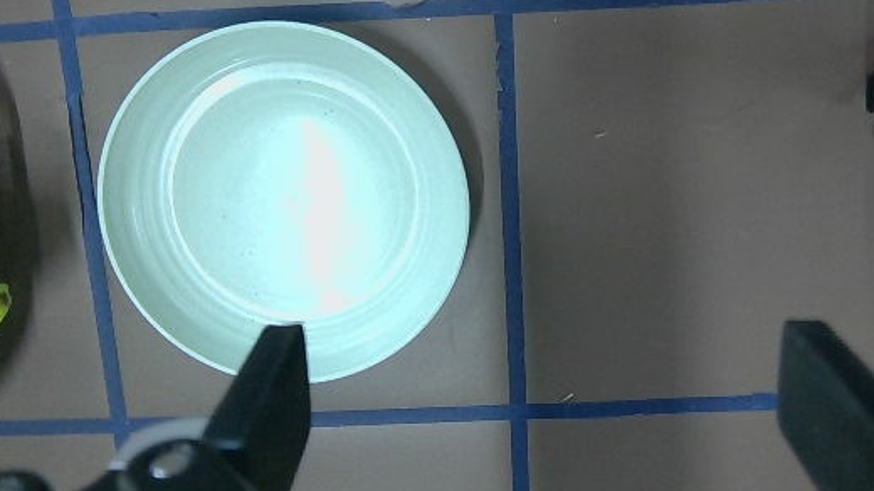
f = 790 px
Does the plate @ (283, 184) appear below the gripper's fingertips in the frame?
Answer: no
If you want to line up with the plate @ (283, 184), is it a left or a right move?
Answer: left
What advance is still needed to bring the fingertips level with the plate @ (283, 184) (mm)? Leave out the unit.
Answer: 271
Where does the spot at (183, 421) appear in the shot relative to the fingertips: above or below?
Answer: below
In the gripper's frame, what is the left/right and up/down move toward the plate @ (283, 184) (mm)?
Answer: left: 130, down: 38
